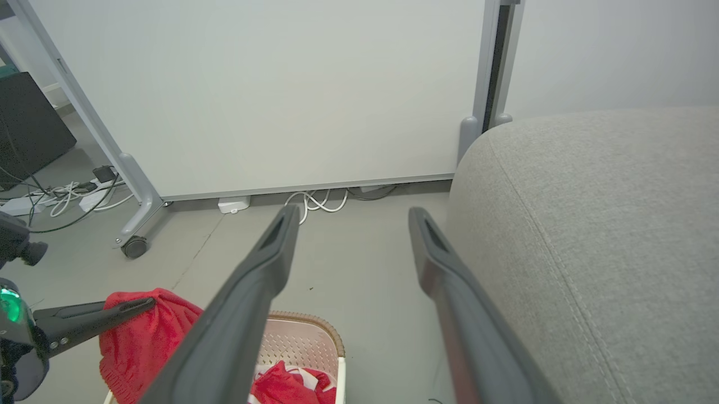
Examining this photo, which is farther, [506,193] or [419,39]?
[419,39]

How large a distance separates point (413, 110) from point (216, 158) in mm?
557

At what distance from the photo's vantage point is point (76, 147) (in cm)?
162.1

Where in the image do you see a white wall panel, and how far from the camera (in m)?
(269, 95), 0.658 m

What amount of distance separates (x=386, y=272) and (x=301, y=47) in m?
0.536

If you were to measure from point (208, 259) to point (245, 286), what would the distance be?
0.779 m

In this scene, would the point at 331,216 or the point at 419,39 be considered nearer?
the point at 419,39

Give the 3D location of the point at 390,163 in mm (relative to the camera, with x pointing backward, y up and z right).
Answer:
(-762, 101, 91)

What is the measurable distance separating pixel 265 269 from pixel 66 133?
2.377 m

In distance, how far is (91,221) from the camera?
3.136ft

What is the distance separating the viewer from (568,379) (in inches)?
6.73

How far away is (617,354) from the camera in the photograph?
0.157 m

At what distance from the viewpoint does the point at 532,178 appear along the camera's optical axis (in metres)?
0.290

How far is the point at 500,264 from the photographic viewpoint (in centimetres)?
26.9

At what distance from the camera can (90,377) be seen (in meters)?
0.518

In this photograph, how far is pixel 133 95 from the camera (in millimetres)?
668

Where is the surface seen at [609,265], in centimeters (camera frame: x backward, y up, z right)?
(-19.2, -4.7, 18.4)

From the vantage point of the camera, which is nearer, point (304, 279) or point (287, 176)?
point (304, 279)
